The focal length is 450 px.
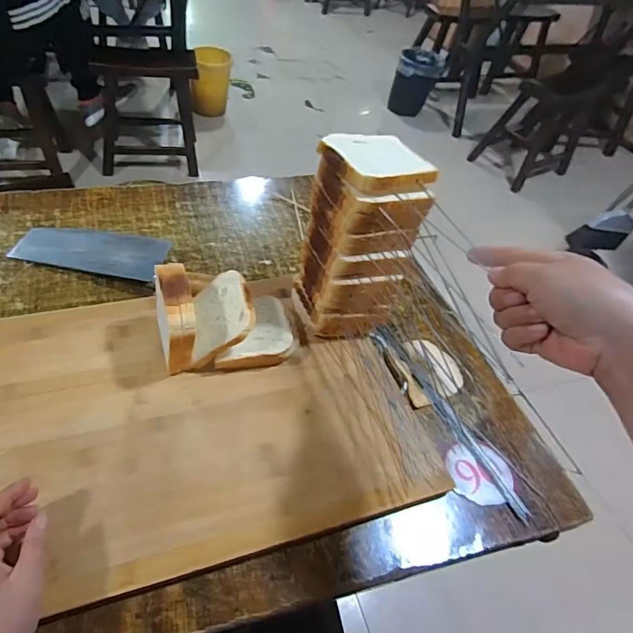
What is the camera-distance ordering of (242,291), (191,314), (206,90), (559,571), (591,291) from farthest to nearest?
1. (206,90)
2. (559,571)
3. (242,291)
4. (191,314)
5. (591,291)

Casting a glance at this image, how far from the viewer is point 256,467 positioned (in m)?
0.47

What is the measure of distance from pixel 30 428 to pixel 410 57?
2.52m

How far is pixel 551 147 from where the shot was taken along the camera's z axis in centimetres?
224.1

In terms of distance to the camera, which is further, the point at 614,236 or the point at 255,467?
the point at 614,236

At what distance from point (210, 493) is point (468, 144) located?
232.2 cm

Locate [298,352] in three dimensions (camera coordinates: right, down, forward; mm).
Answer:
(-29, 47, 579)

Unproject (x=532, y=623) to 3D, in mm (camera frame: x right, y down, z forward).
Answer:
(420, 619, 964)

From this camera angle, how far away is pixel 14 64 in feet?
4.93

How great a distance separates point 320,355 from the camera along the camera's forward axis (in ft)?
1.92

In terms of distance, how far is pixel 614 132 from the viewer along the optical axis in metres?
2.34

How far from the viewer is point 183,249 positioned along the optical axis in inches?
27.01

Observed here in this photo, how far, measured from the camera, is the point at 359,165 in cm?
46.9

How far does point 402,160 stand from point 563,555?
892mm

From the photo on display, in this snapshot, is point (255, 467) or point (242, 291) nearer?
point (255, 467)

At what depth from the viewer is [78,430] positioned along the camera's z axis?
44.3 cm

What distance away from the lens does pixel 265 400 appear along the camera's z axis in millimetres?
521

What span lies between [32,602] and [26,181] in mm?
1841

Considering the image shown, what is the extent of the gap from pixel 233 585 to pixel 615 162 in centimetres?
230.1

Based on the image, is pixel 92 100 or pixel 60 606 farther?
pixel 92 100

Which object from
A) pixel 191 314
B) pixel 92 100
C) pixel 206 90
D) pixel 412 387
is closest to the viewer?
pixel 191 314

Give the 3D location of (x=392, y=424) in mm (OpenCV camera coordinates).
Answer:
(84, 128, 546)

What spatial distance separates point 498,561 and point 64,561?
0.96 m
